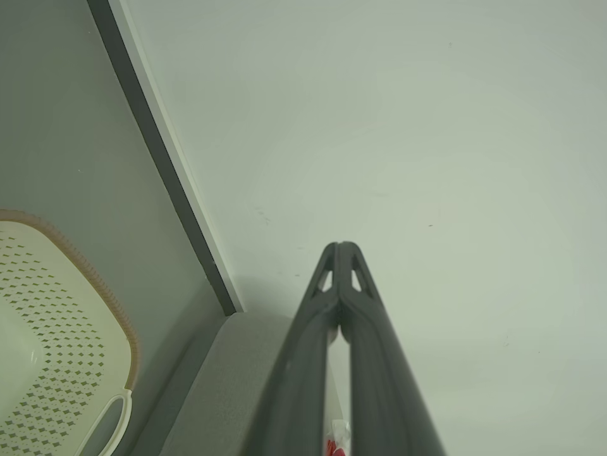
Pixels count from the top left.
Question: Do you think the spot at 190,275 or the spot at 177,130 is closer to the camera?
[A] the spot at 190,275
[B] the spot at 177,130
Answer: B

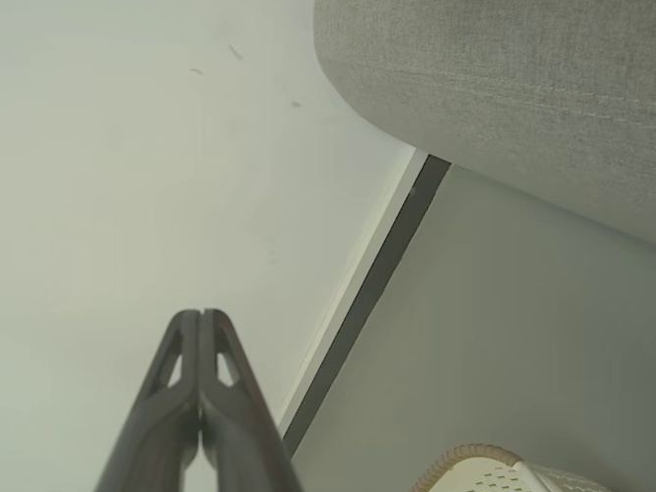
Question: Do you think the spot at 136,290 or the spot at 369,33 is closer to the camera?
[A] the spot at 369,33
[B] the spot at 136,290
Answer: A

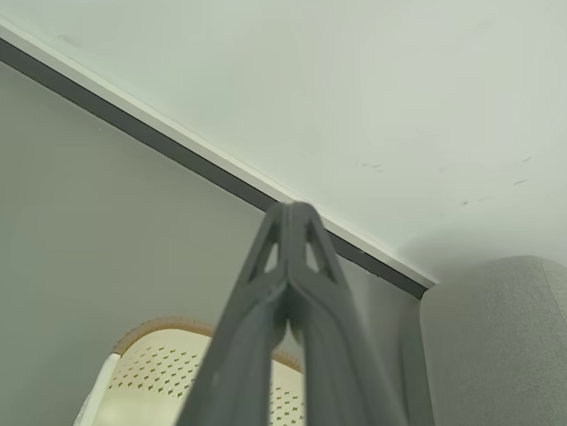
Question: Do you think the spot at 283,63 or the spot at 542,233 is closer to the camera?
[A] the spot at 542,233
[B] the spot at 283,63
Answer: B

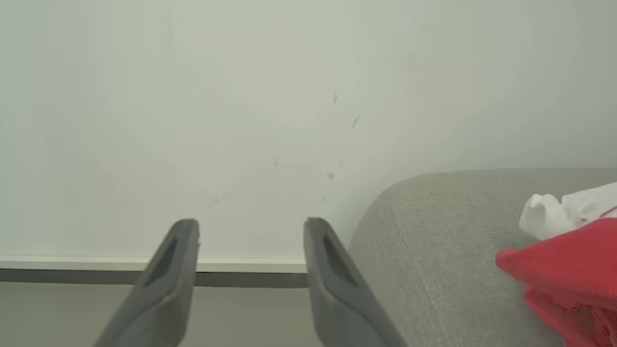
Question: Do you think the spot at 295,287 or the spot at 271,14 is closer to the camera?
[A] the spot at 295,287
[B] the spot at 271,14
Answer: B

